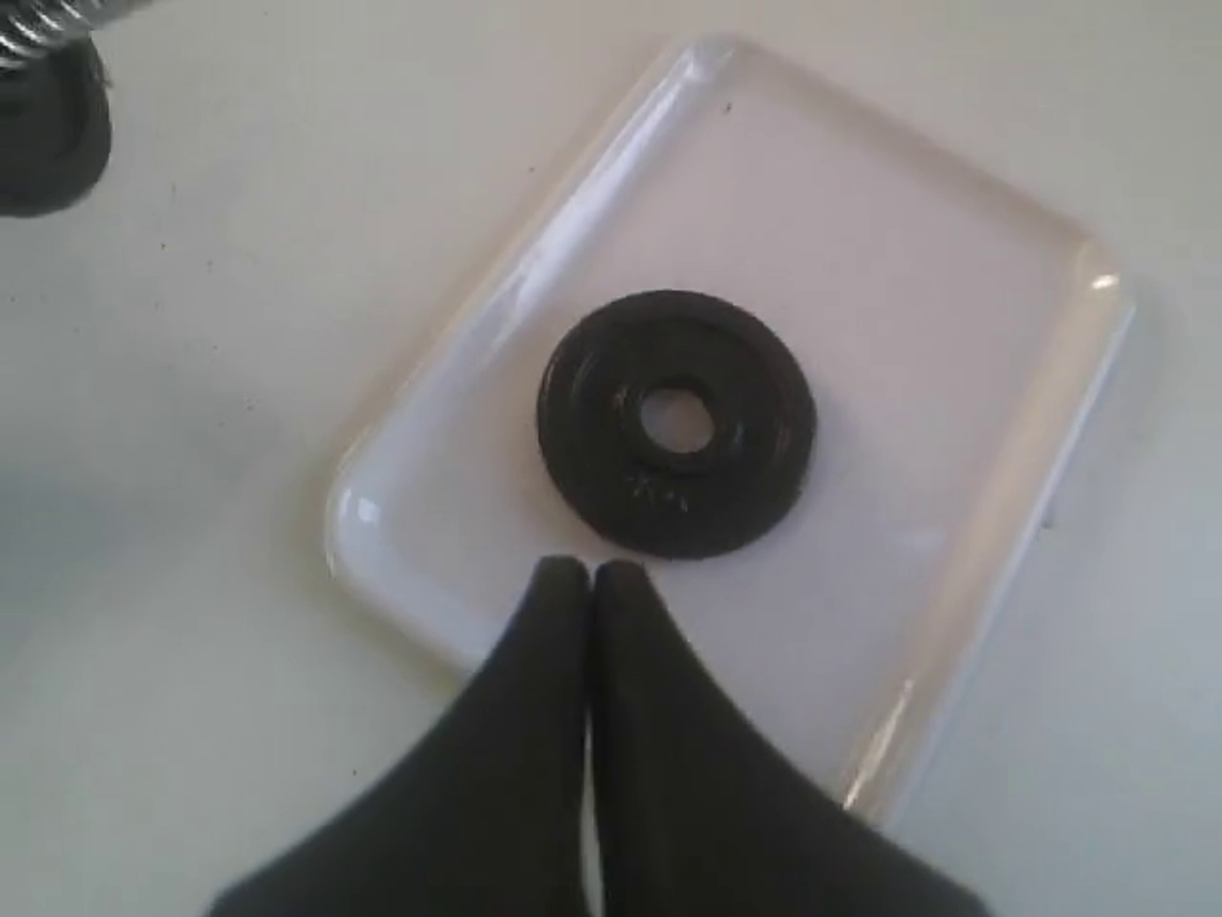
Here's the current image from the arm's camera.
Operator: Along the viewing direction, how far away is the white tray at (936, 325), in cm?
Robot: 34.2 cm.
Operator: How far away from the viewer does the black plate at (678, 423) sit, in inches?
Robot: 12.5 in.
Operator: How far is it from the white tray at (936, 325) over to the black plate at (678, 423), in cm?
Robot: 10.4 cm.
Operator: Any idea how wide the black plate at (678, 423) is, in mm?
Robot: 91 mm.
